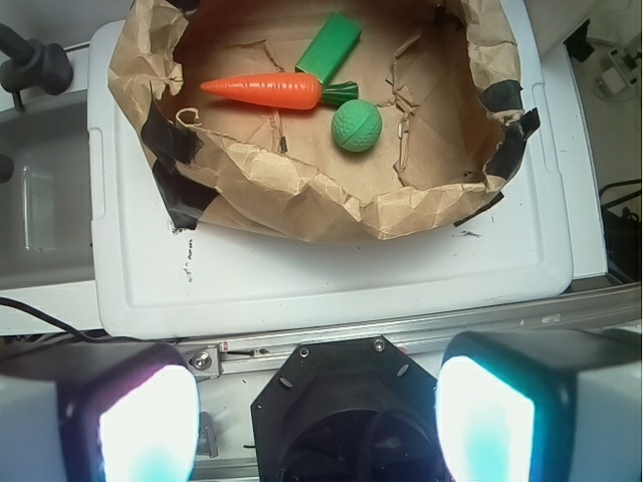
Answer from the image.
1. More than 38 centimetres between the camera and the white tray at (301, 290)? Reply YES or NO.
NO
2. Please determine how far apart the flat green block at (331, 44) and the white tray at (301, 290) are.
around 21.2 centimetres
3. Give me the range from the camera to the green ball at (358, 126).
around 26.0 centimetres
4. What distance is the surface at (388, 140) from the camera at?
around 28.5 centimetres
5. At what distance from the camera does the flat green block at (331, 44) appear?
around 27.9 centimetres
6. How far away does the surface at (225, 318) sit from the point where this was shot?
around 27.6 centimetres
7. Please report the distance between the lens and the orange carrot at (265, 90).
around 26.4 centimetres
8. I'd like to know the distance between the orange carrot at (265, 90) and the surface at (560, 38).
around 25.0 centimetres
